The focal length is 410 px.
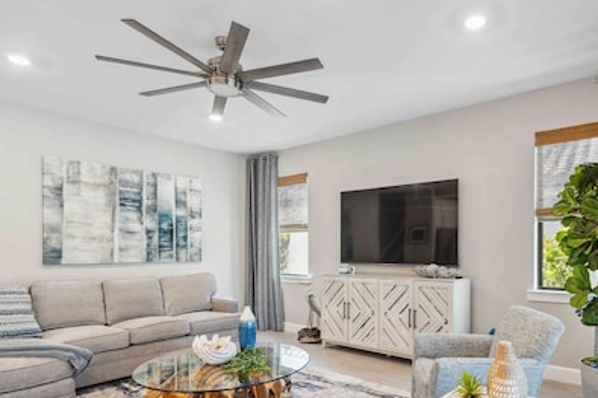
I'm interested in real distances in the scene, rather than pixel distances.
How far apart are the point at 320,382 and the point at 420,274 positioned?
152cm

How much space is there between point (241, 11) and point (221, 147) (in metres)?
3.49

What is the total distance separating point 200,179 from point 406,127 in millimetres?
2897

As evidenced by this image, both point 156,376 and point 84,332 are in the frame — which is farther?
point 84,332

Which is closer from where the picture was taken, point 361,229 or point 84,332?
point 84,332

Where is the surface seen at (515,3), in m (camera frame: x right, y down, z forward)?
(1.30, -1.15, 2.41)

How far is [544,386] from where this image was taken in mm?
3125

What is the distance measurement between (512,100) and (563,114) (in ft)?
1.68

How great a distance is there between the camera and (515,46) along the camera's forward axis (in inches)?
113

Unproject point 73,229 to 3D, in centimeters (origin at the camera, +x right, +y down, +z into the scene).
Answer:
(-234, 36, 487)

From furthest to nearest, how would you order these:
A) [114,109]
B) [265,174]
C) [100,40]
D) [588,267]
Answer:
[265,174] → [114,109] → [100,40] → [588,267]

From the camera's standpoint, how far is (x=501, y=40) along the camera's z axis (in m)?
2.81

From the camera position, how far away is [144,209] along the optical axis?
5371 millimetres

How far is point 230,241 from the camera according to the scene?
6.29 meters

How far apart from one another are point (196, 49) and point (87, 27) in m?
0.65

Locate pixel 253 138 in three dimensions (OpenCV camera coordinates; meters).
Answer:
(-0.53, -0.74, 5.61)

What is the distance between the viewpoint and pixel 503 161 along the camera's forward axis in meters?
3.80

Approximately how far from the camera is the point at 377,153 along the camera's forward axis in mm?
4988

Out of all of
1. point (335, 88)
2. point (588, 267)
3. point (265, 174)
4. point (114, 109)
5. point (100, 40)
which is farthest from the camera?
point (265, 174)

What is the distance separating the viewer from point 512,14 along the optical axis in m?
2.51

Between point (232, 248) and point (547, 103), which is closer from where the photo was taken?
point (547, 103)

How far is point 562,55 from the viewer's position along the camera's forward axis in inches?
116

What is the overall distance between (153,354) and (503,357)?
345 cm
